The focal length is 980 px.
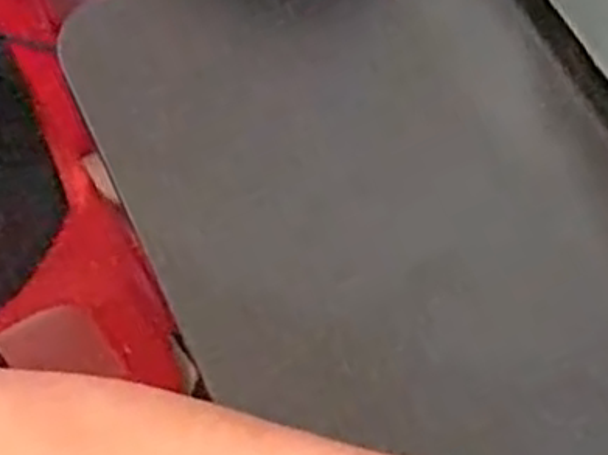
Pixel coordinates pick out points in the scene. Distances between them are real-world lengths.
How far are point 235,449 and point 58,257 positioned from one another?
413 mm

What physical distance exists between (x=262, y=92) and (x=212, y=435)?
0.250 m

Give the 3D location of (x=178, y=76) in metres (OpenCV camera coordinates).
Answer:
(-0.068, -0.081, 0.531)

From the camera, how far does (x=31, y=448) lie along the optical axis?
0.325 m

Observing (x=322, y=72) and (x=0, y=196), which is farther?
(x=0, y=196)

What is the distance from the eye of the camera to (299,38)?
1.762 ft

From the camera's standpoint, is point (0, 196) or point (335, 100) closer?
point (335, 100)

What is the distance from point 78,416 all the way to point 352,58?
0.279 m

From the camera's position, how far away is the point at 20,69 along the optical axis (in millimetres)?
704

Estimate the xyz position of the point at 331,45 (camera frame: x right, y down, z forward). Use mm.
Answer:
(15, -98, 538)

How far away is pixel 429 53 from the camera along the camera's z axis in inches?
20.92

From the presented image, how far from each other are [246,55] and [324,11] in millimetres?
47

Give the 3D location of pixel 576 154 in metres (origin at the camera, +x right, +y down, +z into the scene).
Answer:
(0.138, -0.037, 0.519)

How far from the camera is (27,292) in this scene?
0.710 m

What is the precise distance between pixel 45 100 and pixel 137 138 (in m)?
0.212

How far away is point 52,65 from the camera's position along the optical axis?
71.6 cm

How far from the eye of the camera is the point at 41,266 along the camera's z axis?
0.710 metres

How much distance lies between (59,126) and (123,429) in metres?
0.425

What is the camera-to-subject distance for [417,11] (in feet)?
1.731

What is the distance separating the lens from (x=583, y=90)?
1.684 feet
